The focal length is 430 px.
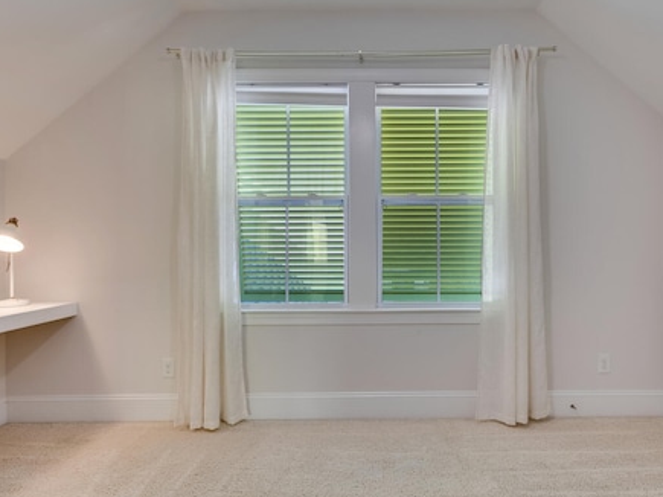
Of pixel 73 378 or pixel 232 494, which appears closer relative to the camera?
pixel 232 494

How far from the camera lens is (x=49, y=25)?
2.47 meters

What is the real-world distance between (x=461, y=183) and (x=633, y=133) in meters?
1.16

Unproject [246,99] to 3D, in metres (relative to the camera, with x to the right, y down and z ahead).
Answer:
(-0.56, -1.00, 3.00)

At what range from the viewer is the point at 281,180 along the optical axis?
9.92 ft

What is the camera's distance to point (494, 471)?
2.12 meters

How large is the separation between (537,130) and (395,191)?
0.99m

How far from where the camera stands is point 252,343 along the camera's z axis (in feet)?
9.62

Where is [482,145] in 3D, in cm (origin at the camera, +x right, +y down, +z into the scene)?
(105, -71, 291)

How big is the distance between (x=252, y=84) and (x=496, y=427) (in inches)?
106

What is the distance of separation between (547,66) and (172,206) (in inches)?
103

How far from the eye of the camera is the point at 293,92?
9.76 ft

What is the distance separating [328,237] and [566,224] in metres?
1.59

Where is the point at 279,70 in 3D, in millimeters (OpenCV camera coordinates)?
(-325, -1164, 2899)

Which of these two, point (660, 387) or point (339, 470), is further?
point (660, 387)

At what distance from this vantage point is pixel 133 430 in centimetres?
284

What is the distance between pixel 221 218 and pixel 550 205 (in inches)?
83.6

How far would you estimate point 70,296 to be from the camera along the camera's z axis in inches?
119

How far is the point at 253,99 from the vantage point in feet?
9.83

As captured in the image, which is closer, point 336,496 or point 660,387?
point 336,496

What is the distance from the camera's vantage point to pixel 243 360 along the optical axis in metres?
2.90
